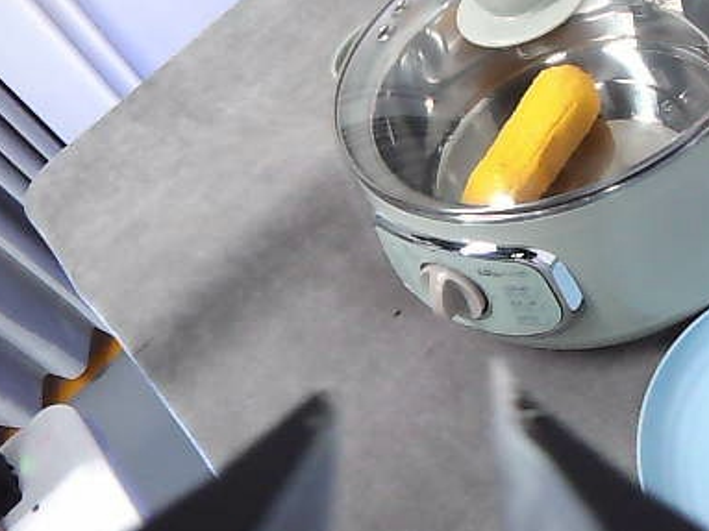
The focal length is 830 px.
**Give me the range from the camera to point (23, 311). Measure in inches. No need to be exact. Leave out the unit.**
66

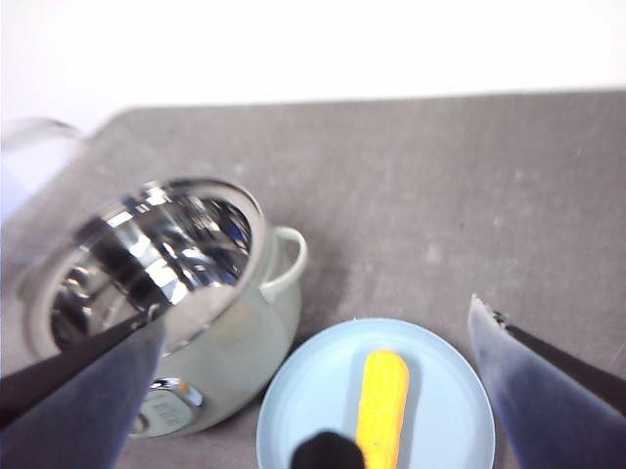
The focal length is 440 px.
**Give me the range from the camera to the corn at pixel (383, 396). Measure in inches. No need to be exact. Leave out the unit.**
14

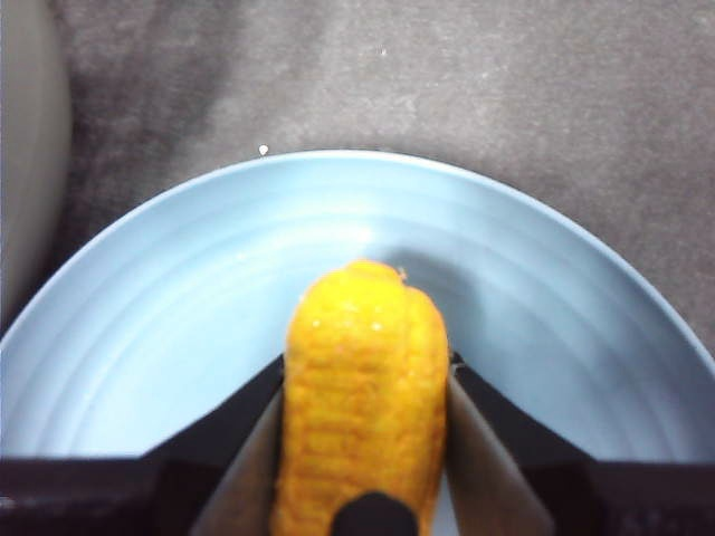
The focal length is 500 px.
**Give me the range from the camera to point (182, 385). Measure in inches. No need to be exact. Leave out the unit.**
4

